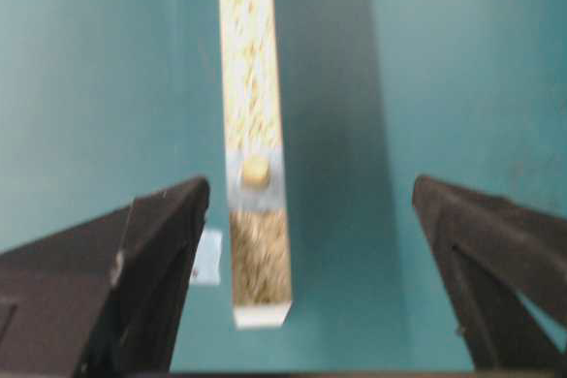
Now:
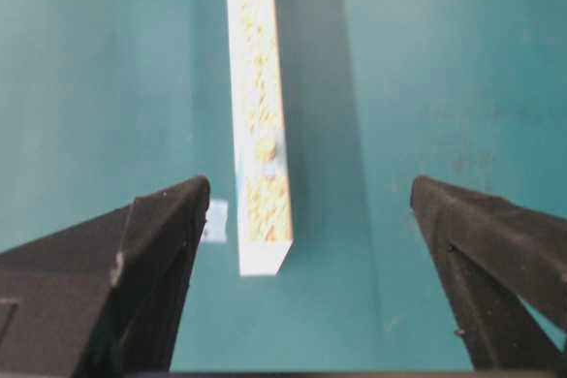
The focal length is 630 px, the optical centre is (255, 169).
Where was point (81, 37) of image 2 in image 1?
[42, 13]
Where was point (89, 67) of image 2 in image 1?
[51, 49]
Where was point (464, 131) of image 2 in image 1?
[516, 107]
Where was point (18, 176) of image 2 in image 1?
out of view
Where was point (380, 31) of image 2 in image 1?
out of view
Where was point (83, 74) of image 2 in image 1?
[44, 57]
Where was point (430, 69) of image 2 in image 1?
[470, 31]
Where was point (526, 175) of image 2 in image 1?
out of view
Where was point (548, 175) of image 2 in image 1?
out of view
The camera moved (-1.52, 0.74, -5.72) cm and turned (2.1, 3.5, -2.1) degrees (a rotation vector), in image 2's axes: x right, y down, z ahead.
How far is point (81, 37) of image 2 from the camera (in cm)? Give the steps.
Match in image 1: (42, 13)
Lens distortion: small
Without the rotation = (42, 13) rotated by (-2.1, -3.5, 2.1) degrees = (6, 26)
Parallax in x = 6 - 81 = -75 px
Pixels from centre = 6 - 255 = -249 px
Depth = (focal length × move right - pixels from centre × move ahead) / parallax = (630 × (-1.52) - (-249) × (-5.72)) / (-75) = (-957.6 - 1424.28) / (-75) = -2381.88 / (-75) = 31.8 cm
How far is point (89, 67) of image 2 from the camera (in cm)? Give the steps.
Match in image 1: (51, 49)
Lens distortion: small
Without the rotation = (51, 49) rotated by (-2.1, -3.5, 2.1) degrees = (13, 62)
Parallax in x = 13 - 89 = -76 px
Pixels from centre = 13 - 255 = -242 px
Depth = (focal length × move right - pixels from centre × move ahead) / parallax = (630 × (-1.52) - (-242) × (-5.72)) / (-76) = (-957.6 - 1384.24) / (-76) = -2341.84 / (-76) = 30.8 cm
